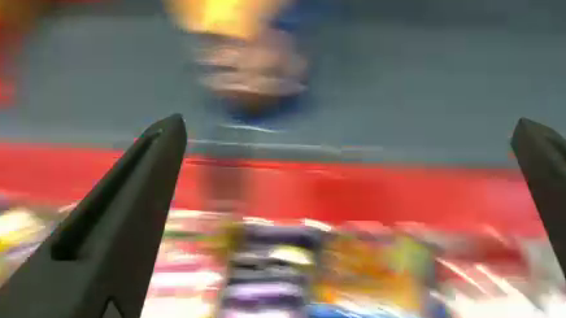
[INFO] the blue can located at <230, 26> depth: 21.3 cm
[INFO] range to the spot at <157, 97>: 29.4 cm
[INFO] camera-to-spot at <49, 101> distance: 29.8 cm
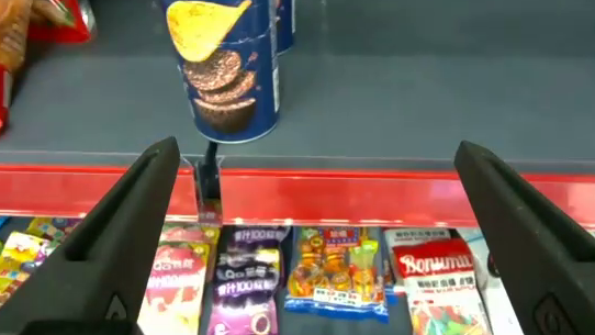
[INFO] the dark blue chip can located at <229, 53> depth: 21.1 cm
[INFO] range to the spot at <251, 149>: 25.5 cm
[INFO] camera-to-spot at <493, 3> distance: 42.9 cm
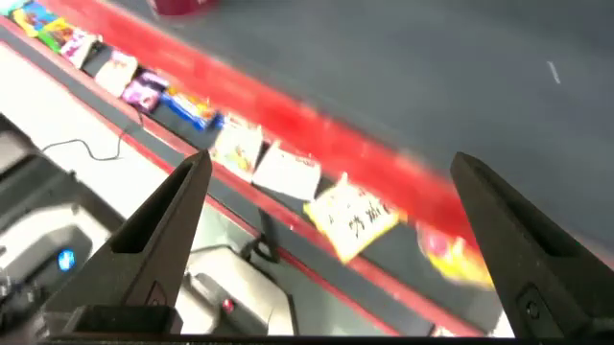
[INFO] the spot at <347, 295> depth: 96.8 cm
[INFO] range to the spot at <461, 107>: 20.6 cm
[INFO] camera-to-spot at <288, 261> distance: 106.4 cm
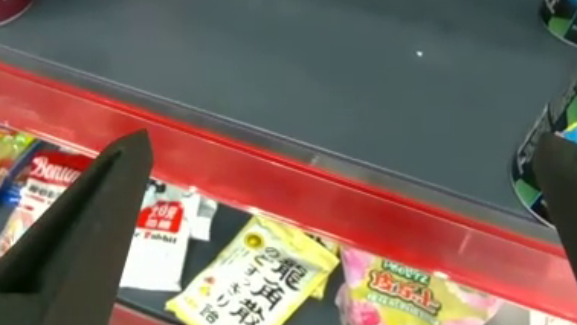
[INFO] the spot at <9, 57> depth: 30.7 cm
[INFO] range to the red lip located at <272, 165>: 26.8 cm
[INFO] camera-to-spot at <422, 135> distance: 27.8 cm
